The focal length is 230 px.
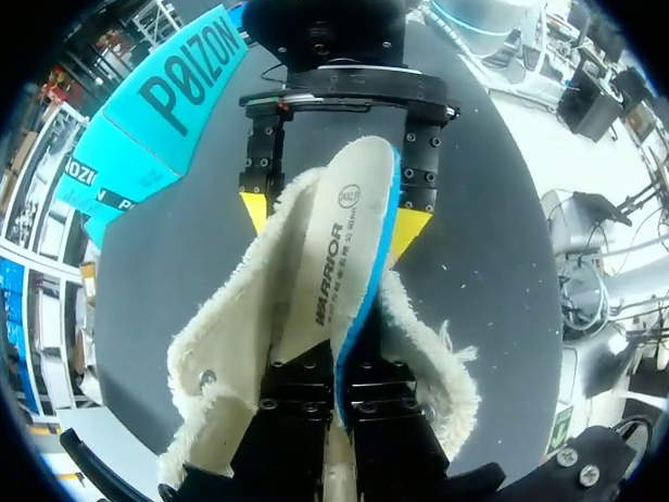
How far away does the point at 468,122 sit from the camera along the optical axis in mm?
176

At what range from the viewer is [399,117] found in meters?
0.191

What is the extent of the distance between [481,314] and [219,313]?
15.8 centimetres

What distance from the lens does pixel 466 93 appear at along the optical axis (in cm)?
18.8

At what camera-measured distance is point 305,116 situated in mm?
217

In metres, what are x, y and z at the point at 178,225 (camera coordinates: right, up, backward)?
(-0.177, 0.031, -0.216)

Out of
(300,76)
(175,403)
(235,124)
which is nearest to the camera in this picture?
(300,76)

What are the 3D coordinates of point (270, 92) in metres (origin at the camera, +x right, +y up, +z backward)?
(-0.041, 0.102, -0.118)

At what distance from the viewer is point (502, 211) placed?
147 mm

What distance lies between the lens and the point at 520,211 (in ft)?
0.469

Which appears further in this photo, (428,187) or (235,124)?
(235,124)

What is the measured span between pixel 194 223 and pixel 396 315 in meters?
0.220

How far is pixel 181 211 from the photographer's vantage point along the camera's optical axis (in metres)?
0.221

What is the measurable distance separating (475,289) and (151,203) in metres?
0.389

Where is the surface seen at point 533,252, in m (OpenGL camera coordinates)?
(0.159, 0.001, -0.132)

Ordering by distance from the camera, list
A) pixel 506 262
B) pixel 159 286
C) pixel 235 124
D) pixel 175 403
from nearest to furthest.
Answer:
pixel 506 262 → pixel 175 403 → pixel 159 286 → pixel 235 124

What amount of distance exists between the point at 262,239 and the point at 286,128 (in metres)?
0.158

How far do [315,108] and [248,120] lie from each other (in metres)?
0.164

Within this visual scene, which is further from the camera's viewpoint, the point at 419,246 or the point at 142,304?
the point at 142,304

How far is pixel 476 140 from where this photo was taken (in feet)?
0.553

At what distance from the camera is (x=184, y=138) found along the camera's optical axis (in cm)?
22.9

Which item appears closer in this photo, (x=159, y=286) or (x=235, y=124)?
(x=159, y=286)

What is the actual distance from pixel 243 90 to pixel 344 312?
355mm
